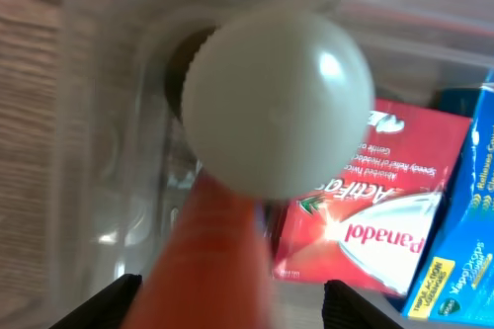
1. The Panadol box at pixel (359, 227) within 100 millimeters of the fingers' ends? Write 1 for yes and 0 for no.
1
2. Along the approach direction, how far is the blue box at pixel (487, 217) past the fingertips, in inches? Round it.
about 2 inches
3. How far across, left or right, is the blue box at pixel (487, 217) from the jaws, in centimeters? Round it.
right by 12 centimeters
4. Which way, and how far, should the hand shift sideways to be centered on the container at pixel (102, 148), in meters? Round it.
left by 0.07 meters
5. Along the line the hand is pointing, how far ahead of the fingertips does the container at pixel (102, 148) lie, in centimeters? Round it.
about 8 centimeters
